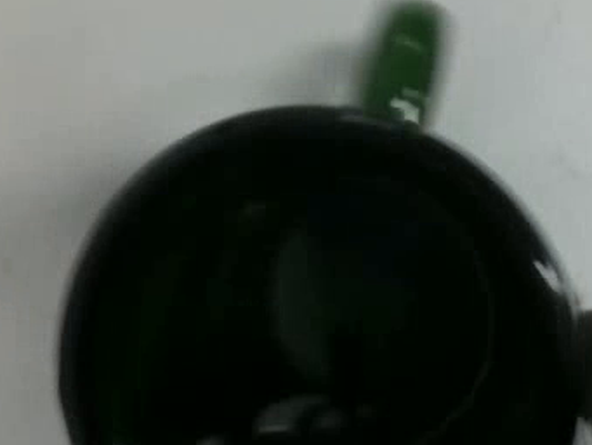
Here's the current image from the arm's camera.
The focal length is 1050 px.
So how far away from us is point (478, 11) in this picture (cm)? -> The estimated depth of point (478, 11) from the camera is 25.0 cm.
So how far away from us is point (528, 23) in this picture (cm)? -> The estimated depth of point (528, 23) from the camera is 24.9 cm.
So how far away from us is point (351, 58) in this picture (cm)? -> The estimated depth of point (351, 58) from the camera is 25.3 cm.
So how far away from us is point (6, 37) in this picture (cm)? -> The estimated depth of point (6, 37) from the camera is 26.0 cm.
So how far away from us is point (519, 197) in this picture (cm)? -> The estimated depth of point (519, 197) from the camera is 25.1 cm.
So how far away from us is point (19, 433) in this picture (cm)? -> The estimated depth of point (19, 433) from the camera is 26.7 cm.
